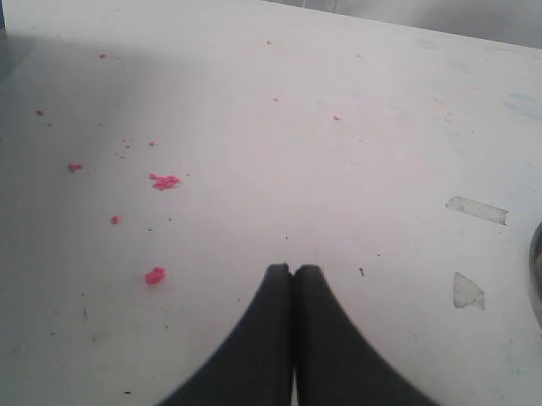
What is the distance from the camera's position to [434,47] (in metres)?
0.653

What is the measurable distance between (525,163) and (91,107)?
0.403 m

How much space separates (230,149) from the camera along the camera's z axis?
0.407 m

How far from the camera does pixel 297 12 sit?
2.191 feet

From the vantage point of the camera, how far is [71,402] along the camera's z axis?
0.805ft

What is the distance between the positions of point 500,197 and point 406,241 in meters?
0.120

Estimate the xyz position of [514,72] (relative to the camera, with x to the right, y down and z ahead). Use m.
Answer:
(0.323, -0.173, 0.634)

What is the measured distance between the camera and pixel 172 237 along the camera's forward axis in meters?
0.327

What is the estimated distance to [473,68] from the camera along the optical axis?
620mm

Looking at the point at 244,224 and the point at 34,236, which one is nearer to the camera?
the point at 34,236

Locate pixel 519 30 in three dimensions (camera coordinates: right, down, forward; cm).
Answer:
(38.5, -26.7, 73.8)

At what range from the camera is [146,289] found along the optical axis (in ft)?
0.971

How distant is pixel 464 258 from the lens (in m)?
0.358

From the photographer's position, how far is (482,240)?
14.79 inches

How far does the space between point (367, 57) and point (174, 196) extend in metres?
0.352

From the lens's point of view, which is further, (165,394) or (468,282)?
(468,282)

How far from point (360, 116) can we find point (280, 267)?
8.87 inches

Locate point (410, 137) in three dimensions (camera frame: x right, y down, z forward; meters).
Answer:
(0.136, -0.063, 0.469)

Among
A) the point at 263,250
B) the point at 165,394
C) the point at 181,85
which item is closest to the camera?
the point at 165,394

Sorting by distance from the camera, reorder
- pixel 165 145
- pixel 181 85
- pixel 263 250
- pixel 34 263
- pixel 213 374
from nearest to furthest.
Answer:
1. pixel 213 374
2. pixel 34 263
3. pixel 263 250
4. pixel 165 145
5. pixel 181 85

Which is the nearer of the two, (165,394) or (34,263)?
(165,394)

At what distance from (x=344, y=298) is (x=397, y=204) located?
0.361ft

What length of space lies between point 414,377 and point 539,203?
0.228 meters
